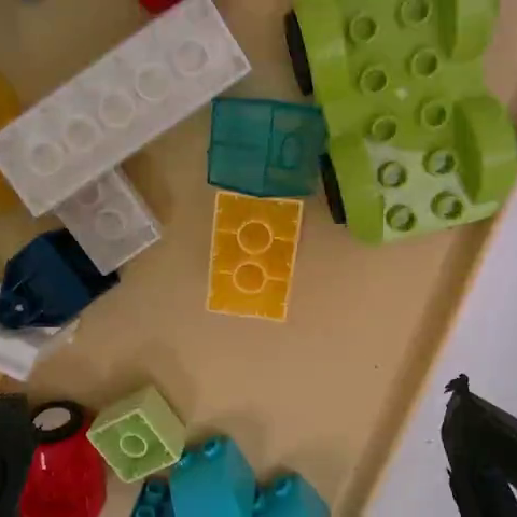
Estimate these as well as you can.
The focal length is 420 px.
Question: Is it a move to the right to line the TCP up with the teal block near (267,144)? Return a boolean.
Answer: True

Question: How should the TCP move vertically in its camera image, up or down, to point straight at the teal block near (267,144)?
Answer: Camera frame says up.

Question: Before grasping the yellow block near (255,236), what lateral and vertical alignment move is needed? A rough figure will do.
Answer: Adjust 0.01 metres right and 0.01 metres up.

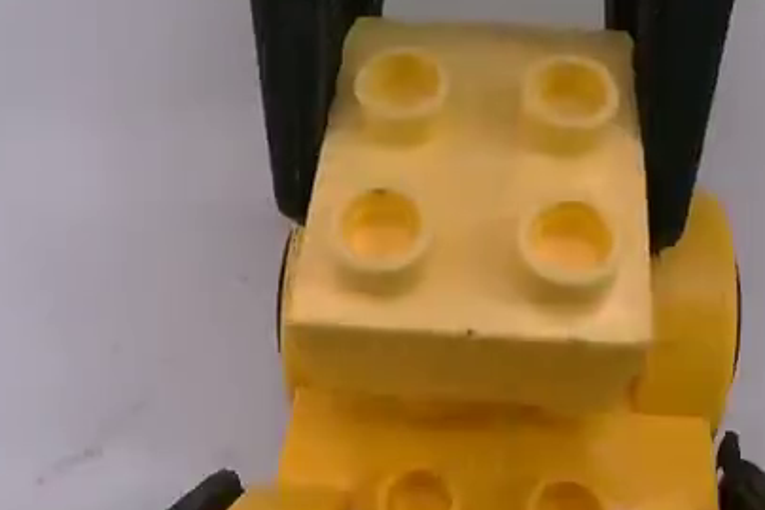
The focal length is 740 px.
Question: How should the TCP move vertically in its camera image, up or down, to point straight at the yellow block near (474,255)?
Answer: Camera frame says up.

